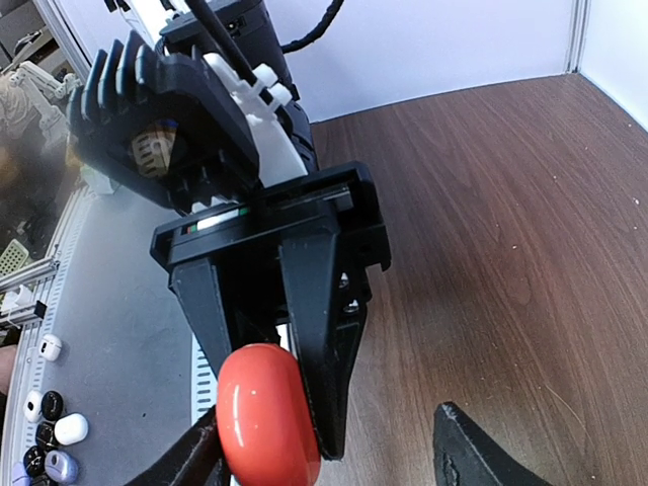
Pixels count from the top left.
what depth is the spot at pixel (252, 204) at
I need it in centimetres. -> 13.4 centimetres
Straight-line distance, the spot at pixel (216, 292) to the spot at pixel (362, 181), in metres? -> 0.068 metres
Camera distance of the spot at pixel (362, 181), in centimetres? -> 13.0 centimetres
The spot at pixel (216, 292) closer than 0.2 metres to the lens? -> yes
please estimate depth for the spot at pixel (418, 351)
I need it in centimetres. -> 33.6 centimetres
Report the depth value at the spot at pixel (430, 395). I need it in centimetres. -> 30.7 centimetres
